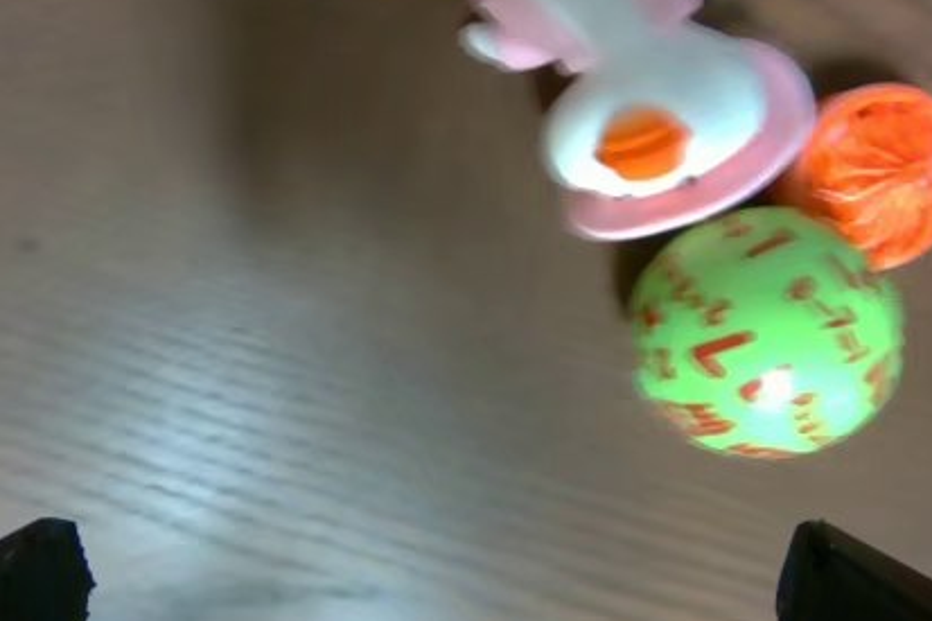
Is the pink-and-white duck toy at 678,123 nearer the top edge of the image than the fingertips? Yes.
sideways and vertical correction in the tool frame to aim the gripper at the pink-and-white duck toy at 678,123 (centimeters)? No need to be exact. Right: 6 cm, then up: 4 cm.
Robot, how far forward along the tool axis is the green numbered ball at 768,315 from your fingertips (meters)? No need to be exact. 0.08 m.
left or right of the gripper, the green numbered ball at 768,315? Right.
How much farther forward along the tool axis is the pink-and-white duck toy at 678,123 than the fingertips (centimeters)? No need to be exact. 10 cm.
